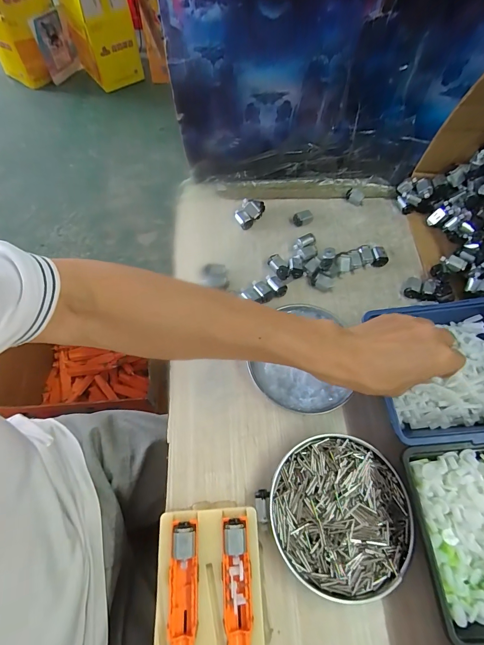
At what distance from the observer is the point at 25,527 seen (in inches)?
12.31

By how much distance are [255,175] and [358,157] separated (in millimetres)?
158

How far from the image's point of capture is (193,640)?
0.262 meters

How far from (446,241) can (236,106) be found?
0.360 m

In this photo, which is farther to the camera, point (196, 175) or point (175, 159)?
point (175, 159)

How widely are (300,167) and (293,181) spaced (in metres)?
0.023

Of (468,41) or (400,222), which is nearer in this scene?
(468,41)

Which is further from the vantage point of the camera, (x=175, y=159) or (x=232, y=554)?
(x=175, y=159)

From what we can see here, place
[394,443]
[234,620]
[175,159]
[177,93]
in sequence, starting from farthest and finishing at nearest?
[175,159] → [177,93] → [394,443] → [234,620]

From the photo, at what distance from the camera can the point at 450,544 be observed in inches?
10.91

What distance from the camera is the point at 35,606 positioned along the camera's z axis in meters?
0.289

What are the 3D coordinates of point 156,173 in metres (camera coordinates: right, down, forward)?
(-0.410, -0.717, 1.540)

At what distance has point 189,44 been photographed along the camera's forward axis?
14.02 inches

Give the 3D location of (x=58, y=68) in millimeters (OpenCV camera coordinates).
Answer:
(-980, -1352, 1710)

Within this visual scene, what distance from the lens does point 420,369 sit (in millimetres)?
268

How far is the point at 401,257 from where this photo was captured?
18.63 inches

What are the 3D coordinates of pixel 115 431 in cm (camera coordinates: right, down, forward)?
(-17.3, 14.9, 44.0)

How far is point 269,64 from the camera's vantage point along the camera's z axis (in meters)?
0.375

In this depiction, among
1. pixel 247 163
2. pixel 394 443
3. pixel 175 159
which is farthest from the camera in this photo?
pixel 175 159

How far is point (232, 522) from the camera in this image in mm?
292

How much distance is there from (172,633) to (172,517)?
0.266 ft

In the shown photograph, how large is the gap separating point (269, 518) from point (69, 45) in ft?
7.417

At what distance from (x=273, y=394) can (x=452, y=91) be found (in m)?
0.451
